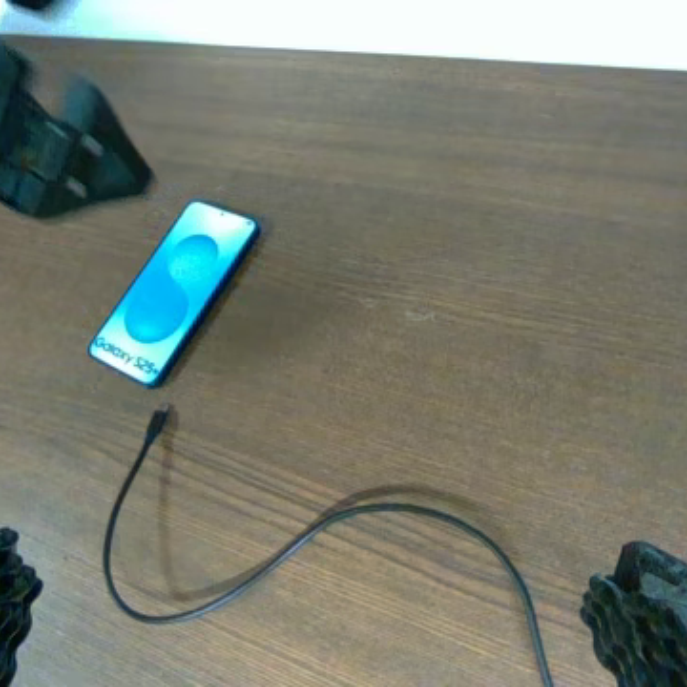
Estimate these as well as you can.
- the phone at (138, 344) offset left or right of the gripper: left: 5.7 in
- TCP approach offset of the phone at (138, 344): 14.3 in
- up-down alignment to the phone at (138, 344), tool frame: down: 5.1 in
